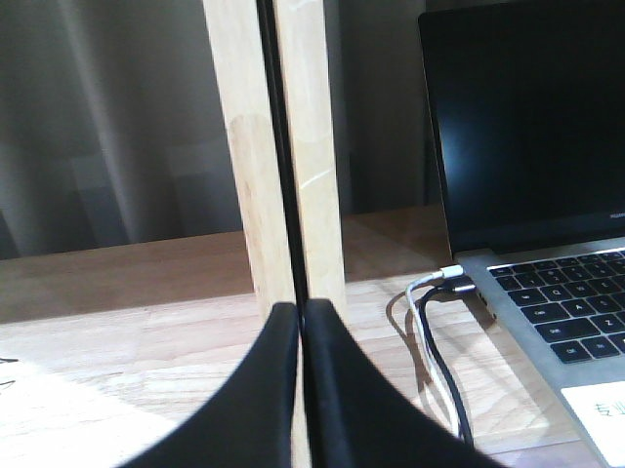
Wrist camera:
### what depth is the spot at (166, 150) at
a) 22.8 in b) 40.7 in c) 12.8 in d) 72.7 in
a

### Please compare the spot at (39, 93) and the spot at (316, 149) and say which is nearer to the camera.
a) the spot at (39, 93) b) the spot at (316, 149)
b

### Say whether the spot at (284, 198) is located less than 4 in from the camera that shot this.
a) Yes b) No
b

### For the spot at (432, 354) and the spot at (345, 89), which is farther from the camera?
a) the spot at (345, 89) b) the spot at (432, 354)
a

### What distance separates the spot at (221, 165) from the camera?
a) 13.5 in b) 23.3 in
b

